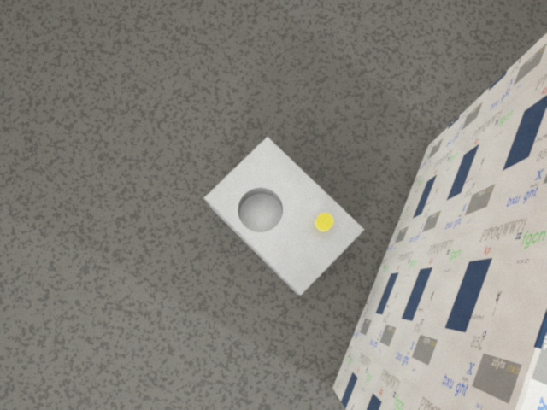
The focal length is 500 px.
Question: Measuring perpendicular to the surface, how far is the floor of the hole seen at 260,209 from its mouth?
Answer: Roughly 2 cm

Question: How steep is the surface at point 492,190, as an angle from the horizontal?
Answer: Roughly 90 degrees

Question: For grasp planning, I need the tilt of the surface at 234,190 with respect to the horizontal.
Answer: Roughly 0 degrees

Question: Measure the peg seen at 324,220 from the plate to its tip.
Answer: Roughly 1 cm

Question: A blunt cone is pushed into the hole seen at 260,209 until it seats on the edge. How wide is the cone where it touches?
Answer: Roughly 3 cm

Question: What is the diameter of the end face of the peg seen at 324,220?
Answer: Roughly 1 cm

